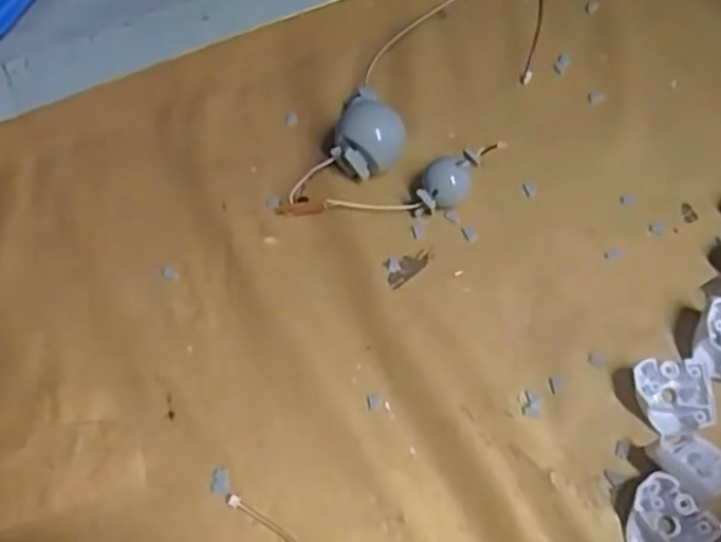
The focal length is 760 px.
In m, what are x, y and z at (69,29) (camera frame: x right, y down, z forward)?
(-0.179, -0.148, 0.464)

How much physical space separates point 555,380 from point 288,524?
13.6 centimetres

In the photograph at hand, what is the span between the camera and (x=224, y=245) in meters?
0.39

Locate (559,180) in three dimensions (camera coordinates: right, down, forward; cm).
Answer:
(10.4, -4.7, 39.7)

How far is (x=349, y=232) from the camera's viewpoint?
0.38 m

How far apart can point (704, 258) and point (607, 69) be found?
0.13 meters

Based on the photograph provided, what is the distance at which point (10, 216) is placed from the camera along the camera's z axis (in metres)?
0.40

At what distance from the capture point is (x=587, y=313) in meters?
0.36

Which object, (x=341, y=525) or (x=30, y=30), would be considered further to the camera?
(x=30, y=30)

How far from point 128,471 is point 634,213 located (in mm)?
275

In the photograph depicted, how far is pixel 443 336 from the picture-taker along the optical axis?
35.5 centimetres

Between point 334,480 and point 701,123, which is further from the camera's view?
point 701,123

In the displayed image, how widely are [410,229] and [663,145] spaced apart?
0.480 feet

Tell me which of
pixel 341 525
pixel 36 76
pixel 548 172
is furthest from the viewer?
pixel 36 76

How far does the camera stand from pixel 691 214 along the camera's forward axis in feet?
1.26

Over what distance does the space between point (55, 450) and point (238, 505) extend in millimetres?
90

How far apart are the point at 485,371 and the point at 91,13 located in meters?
0.33

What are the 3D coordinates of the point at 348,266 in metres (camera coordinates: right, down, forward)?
(-0.006, -0.002, 0.373)

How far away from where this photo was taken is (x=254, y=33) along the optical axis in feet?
1.49

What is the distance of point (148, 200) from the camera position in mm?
399

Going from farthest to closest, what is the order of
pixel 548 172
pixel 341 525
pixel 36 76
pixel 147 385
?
pixel 36 76
pixel 548 172
pixel 147 385
pixel 341 525

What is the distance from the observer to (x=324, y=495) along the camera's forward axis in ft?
1.07

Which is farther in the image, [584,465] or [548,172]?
[548,172]
